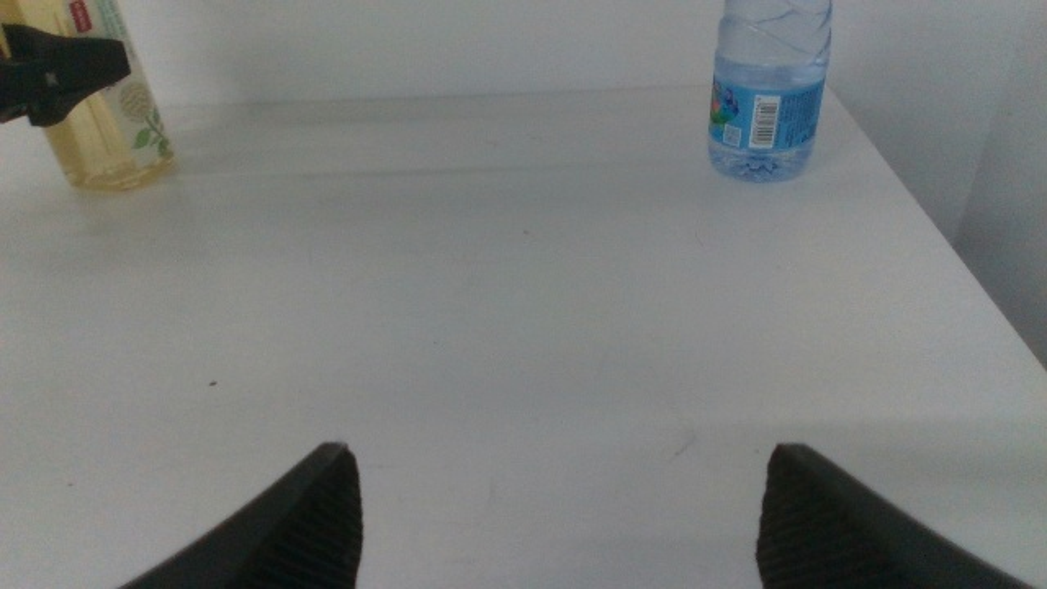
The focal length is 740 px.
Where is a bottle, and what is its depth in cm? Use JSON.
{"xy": [772, 49], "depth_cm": 42.3}
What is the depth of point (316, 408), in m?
0.33
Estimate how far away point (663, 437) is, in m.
0.30
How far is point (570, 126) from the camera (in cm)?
56.0
